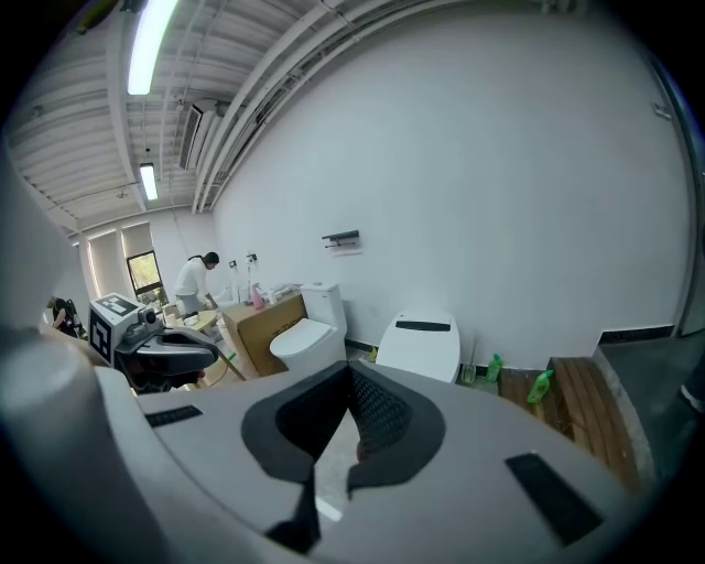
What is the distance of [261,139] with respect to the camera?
1.53 m

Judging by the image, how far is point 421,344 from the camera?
0.77 metres

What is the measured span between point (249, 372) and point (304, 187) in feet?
5.90

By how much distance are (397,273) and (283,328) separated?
3.292ft

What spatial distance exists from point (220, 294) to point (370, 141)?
3.79 metres

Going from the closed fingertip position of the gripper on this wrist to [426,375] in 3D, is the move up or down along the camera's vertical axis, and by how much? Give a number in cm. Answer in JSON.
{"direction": "down", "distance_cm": 34.1}

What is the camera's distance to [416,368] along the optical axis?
64.7cm

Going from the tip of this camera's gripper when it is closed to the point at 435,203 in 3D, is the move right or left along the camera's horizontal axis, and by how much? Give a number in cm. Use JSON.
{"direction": "right", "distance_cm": 48.9}

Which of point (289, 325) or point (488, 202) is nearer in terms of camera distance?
point (488, 202)

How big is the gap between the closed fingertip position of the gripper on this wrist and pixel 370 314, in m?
1.28

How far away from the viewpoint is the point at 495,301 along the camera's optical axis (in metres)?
0.78

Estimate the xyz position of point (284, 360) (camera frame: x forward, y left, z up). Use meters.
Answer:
(1.031, 0.454, -0.551)

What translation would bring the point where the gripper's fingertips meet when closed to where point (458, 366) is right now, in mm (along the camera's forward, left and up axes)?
(557, -522, -358)

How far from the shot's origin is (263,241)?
2044mm

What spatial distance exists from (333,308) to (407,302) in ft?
1.78

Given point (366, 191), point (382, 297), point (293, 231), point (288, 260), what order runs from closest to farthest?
point (366, 191), point (382, 297), point (293, 231), point (288, 260)

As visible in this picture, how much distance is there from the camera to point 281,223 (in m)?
1.70

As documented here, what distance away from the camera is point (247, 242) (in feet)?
7.83

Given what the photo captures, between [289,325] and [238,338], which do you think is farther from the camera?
[289,325]

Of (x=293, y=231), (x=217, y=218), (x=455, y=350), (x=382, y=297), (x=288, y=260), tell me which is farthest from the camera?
(x=217, y=218)

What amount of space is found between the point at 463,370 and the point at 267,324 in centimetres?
147.8

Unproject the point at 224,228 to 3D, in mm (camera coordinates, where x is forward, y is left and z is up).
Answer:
(2990, 2729, 1115)

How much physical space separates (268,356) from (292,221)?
1273 mm

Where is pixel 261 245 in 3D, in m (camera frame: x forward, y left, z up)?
(2.110, 1.233, 0.487)

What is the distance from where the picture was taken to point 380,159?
93.0cm

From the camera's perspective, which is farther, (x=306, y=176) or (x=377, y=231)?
(x=306, y=176)

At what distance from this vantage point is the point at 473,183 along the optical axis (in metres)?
0.69
